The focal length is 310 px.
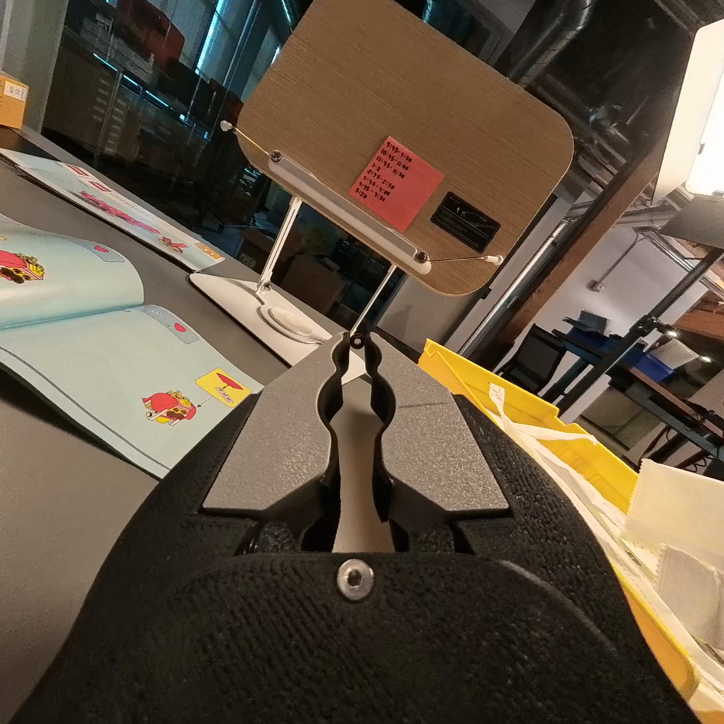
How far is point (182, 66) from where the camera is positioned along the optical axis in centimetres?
324.7

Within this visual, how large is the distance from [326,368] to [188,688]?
7.9 centimetres

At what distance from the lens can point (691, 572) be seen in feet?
0.644

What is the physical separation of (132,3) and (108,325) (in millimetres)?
4254

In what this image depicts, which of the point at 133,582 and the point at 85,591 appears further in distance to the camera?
the point at 85,591

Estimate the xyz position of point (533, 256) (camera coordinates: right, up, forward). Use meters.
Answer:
(2.154, 1.338, 3.982)

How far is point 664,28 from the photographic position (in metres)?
2.221

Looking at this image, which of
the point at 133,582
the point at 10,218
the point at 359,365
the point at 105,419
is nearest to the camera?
the point at 133,582

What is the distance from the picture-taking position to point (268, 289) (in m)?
0.438

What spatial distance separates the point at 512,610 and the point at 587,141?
400.9 centimetres

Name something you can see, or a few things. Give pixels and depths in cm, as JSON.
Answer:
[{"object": "yellow bin", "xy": [521, 409], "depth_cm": 39.2}, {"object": "grey table", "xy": [67, 494], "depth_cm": 12.7}, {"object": "wooden book stand", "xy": [409, 124], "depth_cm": 35.1}, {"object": "open pale-blue instruction booklet", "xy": [107, 353], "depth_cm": 19.1}]

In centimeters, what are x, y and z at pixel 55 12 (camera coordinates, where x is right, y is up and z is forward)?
(-220.7, 250.9, 220.8)

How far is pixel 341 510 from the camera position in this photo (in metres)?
0.206

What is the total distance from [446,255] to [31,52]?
3715mm

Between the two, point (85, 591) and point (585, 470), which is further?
point (585, 470)

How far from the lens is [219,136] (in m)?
3.507

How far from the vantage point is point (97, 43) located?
2.492m

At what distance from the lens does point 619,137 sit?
8.014 ft
